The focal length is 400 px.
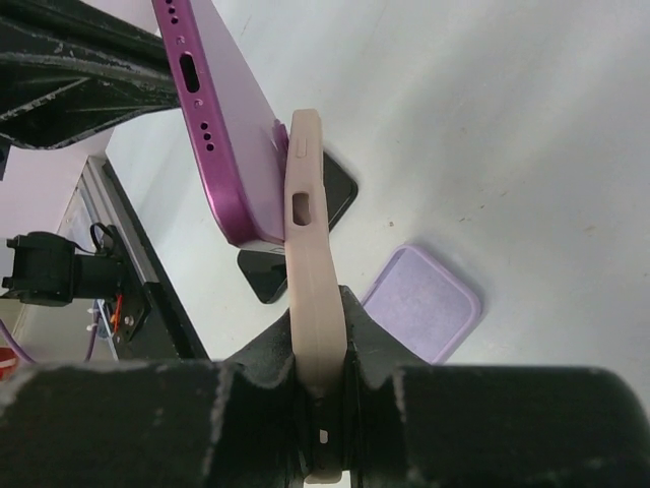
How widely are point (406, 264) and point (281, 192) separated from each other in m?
0.203

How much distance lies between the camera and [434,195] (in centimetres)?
29.4

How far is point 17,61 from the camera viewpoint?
13.6 cm

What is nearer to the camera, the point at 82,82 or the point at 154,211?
the point at 82,82

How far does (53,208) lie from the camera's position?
2.560 feet

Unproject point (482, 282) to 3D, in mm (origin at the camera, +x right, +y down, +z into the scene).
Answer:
(102, 24, 263)

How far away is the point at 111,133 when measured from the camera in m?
0.745

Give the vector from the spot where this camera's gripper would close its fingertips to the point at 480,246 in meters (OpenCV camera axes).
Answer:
(0.103, -0.017, 0.117)

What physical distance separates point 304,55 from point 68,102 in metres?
0.294

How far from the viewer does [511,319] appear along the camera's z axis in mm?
248

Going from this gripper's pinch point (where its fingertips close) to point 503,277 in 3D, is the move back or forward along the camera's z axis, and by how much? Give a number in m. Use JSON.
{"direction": "forward", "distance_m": 0.105}

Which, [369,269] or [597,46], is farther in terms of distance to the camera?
[369,269]

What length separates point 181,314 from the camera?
491 millimetres

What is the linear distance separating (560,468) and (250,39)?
52.9 centimetres

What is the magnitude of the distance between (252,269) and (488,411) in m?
0.377

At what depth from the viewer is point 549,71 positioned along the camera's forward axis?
25.3cm

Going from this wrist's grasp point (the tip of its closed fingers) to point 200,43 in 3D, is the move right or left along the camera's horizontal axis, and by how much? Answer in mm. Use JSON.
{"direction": "left", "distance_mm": 26}

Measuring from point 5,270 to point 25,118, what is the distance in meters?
0.388

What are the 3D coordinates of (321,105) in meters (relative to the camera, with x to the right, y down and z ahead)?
(-0.008, -0.135, 0.380)

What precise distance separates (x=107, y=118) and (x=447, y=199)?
0.709ft

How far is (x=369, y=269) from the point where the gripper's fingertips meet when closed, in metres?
0.174

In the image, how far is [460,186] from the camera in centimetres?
28.1

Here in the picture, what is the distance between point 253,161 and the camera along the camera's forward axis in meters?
0.094

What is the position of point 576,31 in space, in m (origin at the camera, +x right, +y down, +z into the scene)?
(0.155, -0.136, 0.247)

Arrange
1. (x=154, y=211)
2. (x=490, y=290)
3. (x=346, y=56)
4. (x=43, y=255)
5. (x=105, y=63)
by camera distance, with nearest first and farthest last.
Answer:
(x=105, y=63), (x=490, y=290), (x=346, y=56), (x=43, y=255), (x=154, y=211)

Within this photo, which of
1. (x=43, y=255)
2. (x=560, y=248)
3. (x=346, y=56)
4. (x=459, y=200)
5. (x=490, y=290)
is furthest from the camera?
(x=43, y=255)

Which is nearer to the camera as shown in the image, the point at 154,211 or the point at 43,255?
the point at 43,255
